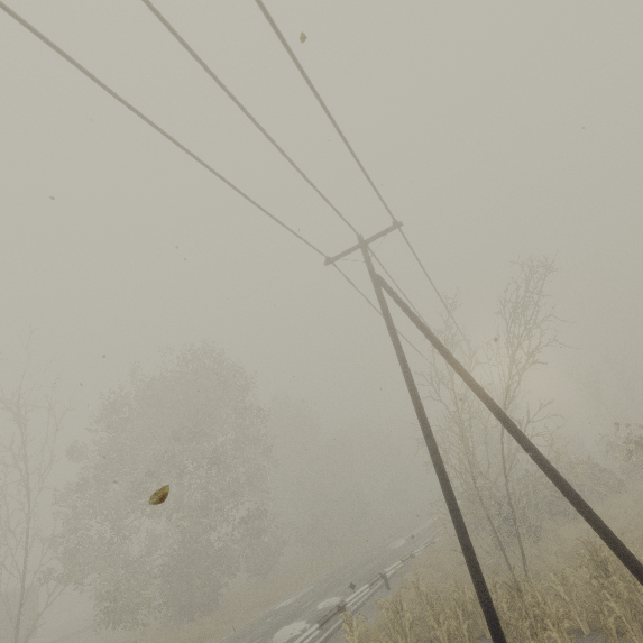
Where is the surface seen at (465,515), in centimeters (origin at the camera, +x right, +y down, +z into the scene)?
(561, 758, 1429)

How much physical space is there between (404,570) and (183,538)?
51.2 feet

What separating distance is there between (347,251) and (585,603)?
13.1 meters

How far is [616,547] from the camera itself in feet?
24.0

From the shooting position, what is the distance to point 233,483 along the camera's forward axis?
28.4m

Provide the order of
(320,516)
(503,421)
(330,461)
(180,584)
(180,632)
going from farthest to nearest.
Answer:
(330,461)
(320,516)
(180,584)
(180,632)
(503,421)

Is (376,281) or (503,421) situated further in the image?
(376,281)

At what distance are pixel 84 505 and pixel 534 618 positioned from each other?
87.9ft

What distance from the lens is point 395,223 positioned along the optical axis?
462 inches

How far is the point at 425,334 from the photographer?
34.0ft

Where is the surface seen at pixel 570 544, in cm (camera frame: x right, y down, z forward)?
(1115, 999, 1648)

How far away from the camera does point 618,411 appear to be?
113 ft

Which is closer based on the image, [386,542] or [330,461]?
[386,542]

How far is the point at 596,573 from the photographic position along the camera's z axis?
10.1 m

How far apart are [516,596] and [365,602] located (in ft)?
34.1

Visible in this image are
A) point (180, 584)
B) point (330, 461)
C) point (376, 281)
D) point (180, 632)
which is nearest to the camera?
point (376, 281)

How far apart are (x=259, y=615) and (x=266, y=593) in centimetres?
374

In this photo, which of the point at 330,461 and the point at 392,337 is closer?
the point at 392,337

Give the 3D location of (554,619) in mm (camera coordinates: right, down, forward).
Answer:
(5907, 7556, 9334)
